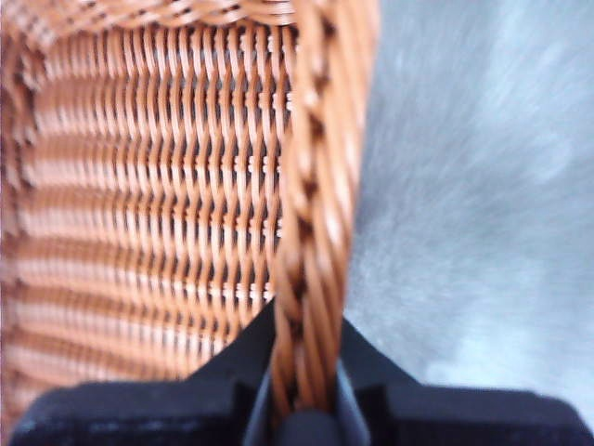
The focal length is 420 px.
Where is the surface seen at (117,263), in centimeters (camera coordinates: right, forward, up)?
(-8.4, 19.0, -1.9)

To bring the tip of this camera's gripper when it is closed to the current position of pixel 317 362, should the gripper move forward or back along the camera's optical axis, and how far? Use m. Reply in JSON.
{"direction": "back", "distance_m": 0.047}

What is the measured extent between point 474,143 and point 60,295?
19.6 cm

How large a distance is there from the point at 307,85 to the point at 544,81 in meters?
0.101

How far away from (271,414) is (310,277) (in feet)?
0.094

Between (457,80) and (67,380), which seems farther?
(67,380)

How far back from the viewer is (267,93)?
0.539 ft

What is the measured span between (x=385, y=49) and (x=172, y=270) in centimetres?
12.5

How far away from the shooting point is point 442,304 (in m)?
0.155

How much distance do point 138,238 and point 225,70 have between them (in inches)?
3.23

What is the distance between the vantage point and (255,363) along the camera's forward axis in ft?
0.282

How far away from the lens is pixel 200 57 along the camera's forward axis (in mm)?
172

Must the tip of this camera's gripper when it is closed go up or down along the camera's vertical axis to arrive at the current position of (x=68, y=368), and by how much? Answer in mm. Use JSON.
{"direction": "down", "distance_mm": 43}

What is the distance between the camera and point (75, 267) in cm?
19.8

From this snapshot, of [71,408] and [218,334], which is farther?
[218,334]

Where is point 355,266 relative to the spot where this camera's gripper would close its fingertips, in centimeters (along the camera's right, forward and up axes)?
(2.0, 3.1, 0.8)

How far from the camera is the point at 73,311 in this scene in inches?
7.83

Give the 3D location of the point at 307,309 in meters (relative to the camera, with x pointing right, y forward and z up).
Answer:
(0.001, 0.087, -0.018)

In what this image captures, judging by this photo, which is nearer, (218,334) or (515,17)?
(515,17)

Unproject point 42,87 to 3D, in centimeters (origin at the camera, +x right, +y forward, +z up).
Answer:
(-12.7, 20.3, 6.5)

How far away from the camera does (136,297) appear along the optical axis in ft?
0.615

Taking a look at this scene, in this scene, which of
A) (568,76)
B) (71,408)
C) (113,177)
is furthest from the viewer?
(113,177)

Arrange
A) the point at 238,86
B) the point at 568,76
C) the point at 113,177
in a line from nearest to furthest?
the point at 568,76, the point at 238,86, the point at 113,177

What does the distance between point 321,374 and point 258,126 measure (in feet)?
0.354

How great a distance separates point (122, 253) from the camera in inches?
7.45

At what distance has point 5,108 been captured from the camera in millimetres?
203

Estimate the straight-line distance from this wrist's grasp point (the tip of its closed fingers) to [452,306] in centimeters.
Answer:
5.8
